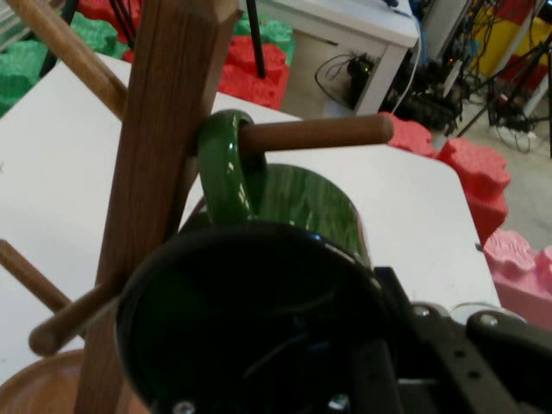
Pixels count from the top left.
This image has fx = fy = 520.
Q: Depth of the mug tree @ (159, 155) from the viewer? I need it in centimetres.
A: 17.4 centimetres
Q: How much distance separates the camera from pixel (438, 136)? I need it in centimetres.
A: 221.2 centimetres
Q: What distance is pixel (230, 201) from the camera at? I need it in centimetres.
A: 14.5 centimetres
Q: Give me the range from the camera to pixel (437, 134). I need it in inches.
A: 87.5 inches
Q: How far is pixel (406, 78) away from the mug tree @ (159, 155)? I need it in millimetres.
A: 2025 millimetres
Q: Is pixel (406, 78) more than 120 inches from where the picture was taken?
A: No
